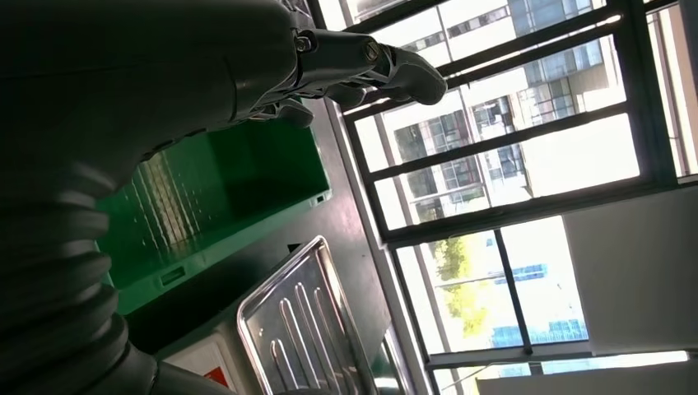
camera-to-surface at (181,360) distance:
29.4 cm
